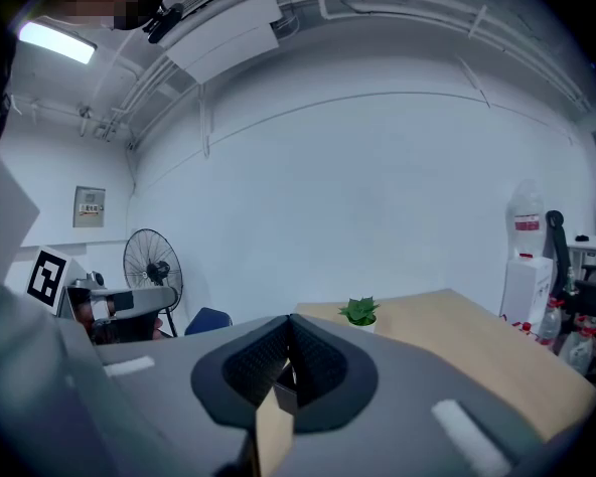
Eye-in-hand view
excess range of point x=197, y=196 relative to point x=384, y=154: 372 millimeters
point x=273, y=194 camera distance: 1000 millimeters
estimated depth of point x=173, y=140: 1297 millimeters
